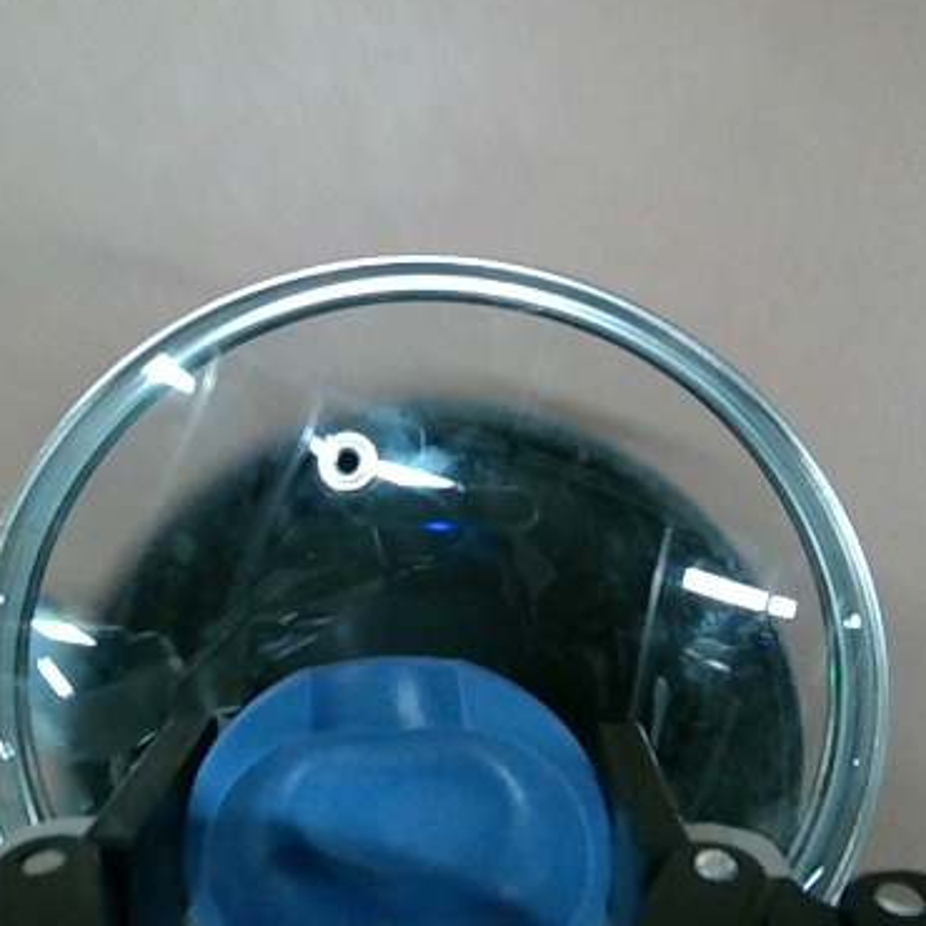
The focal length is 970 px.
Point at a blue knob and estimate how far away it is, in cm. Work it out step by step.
Pixel: (409, 849)
Endpoints: (186, 820), (609, 820)
Size in pixels = 609 - 186 = 423 px
Actual size ≈ 5.7 cm
Distance from the camera = focal length · actual size / size in pixels = 970 · 5.7 / 423 = 13.1 cm
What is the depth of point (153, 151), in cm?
29.4
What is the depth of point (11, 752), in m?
0.180
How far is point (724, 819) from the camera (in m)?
0.183
